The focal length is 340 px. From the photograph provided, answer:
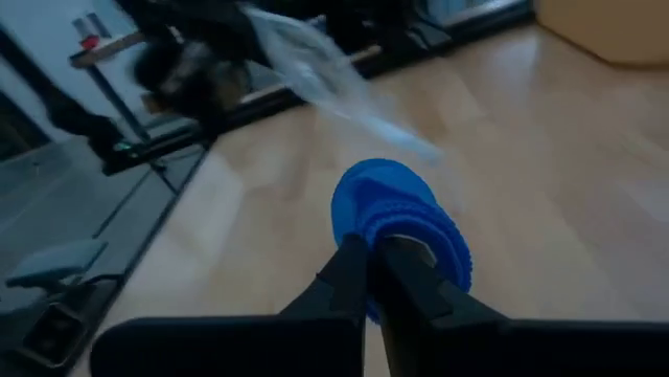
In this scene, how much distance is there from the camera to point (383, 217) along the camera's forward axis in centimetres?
10.5

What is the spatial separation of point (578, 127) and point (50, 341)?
499mm

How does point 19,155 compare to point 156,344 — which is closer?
point 156,344

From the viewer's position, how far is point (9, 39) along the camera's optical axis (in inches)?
22.22

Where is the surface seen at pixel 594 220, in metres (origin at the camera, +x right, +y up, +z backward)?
(0.170, -0.020, -0.222)

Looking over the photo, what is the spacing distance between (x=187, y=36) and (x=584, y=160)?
333 millimetres

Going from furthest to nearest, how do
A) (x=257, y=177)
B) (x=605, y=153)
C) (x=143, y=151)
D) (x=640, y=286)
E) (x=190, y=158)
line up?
(x=143, y=151), (x=190, y=158), (x=257, y=177), (x=605, y=153), (x=640, y=286)

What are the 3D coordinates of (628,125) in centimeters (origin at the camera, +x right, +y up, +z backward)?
(24.0, 5.3, -27.5)

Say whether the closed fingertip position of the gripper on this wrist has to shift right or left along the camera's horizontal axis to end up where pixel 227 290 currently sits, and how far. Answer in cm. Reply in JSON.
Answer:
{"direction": "left", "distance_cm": 11.0}

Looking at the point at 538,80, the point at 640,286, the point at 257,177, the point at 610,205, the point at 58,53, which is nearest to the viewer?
the point at 640,286

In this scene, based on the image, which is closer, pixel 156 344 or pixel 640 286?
pixel 156 344

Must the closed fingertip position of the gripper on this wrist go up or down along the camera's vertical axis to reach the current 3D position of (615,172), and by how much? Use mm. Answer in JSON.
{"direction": "up", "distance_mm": 32}

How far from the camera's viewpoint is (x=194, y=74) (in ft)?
0.93

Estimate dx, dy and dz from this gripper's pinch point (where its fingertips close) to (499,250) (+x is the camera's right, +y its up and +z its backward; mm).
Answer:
(101, -23, -122)

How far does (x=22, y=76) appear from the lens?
1.918ft

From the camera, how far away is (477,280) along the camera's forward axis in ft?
0.72

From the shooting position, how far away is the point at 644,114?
0.28 meters

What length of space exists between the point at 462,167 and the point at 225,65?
231mm

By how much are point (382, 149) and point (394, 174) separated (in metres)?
0.26

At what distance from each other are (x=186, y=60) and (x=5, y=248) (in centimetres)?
349.2

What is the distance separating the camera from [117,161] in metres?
0.69

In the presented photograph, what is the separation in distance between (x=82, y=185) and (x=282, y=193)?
3.66 metres

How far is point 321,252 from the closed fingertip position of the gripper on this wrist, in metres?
0.19

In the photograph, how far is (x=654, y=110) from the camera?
0.28 metres

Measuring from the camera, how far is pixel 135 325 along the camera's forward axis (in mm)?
35

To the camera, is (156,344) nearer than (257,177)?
Yes

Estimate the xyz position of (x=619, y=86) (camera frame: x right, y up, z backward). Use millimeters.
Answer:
(268, 98, -318)
